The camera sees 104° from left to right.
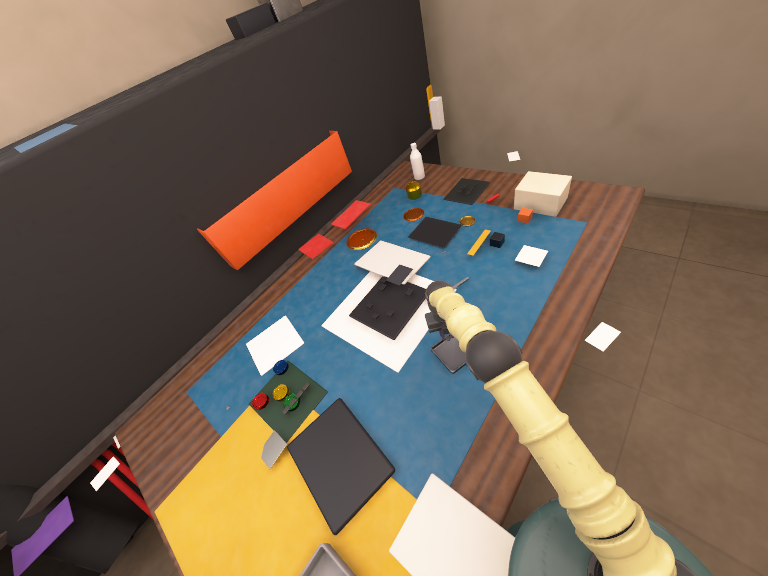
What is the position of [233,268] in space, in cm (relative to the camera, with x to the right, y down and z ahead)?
(-81.1, -10.5, 162.7)

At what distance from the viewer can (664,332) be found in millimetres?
1650

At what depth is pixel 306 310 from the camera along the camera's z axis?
1.450 metres

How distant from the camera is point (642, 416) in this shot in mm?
1437

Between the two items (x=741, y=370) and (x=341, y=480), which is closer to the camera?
(x=341, y=480)

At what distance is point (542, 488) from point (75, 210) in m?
2.203

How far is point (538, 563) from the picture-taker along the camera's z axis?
1.813 ft

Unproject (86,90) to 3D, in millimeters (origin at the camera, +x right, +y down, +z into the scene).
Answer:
(-1391, -923, 1412)

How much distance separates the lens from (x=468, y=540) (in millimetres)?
768

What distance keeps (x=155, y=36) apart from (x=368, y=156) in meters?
1.252

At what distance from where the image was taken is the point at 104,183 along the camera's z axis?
1.133 m

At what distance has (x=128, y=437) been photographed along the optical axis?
1.255 m

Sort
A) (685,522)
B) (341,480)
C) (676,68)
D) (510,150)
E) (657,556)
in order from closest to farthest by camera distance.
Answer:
(657,556), (341,480), (685,522), (676,68), (510,150)

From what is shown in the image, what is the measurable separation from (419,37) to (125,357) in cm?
262.2

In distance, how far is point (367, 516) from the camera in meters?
0.858

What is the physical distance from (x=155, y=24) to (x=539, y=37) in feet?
7.455

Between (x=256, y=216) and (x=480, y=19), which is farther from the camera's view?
(x=480, y=19)

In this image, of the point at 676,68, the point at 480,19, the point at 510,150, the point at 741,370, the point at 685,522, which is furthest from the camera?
the point at 510,150

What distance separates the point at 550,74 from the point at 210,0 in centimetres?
217.4

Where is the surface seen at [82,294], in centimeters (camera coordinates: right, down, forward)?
(-118.6, 2.6, 118.8)

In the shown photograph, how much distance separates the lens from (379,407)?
105.4 cm

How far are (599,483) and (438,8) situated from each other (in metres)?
2.979

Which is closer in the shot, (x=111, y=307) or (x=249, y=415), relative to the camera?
(x=249, y=415)
